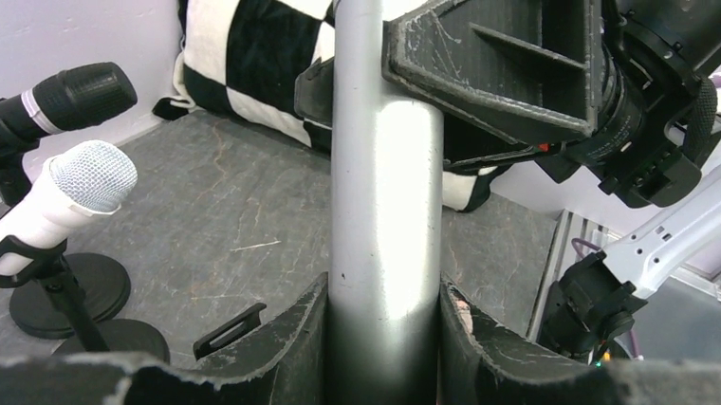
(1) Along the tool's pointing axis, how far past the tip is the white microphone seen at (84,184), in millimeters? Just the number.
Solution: 107
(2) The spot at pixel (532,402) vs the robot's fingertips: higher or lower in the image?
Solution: lower
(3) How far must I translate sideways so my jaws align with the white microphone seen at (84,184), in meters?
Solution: left by 0.191
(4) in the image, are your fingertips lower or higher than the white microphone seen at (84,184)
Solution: lower
